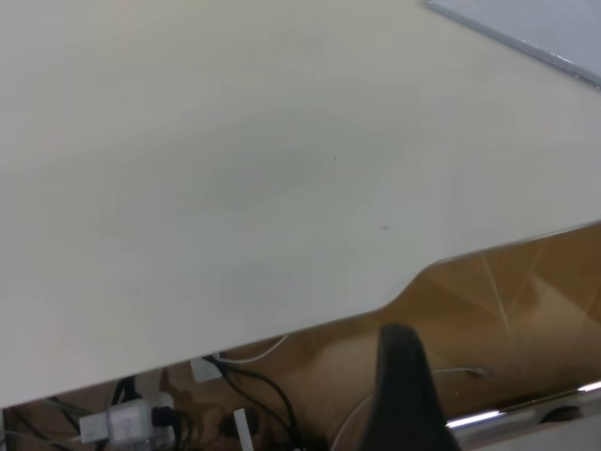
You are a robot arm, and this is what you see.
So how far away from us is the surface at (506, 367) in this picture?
about 1.239 metres
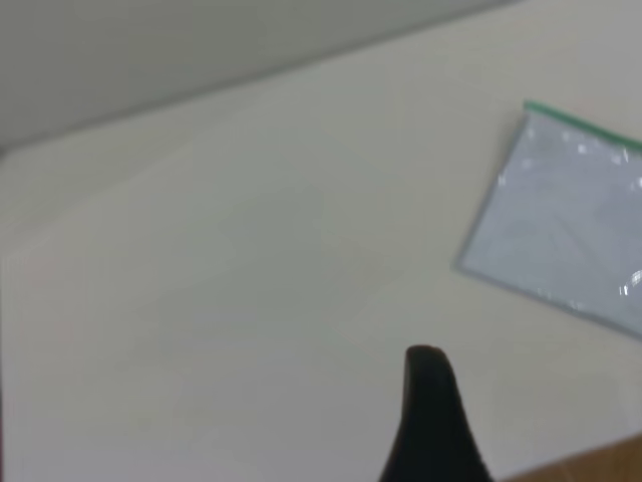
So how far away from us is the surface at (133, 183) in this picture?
about 0.764 metres
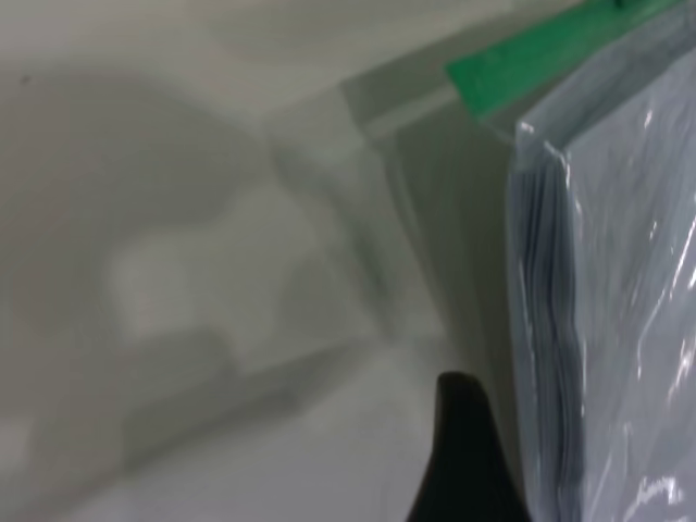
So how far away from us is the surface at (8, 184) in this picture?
about 0.121 metres
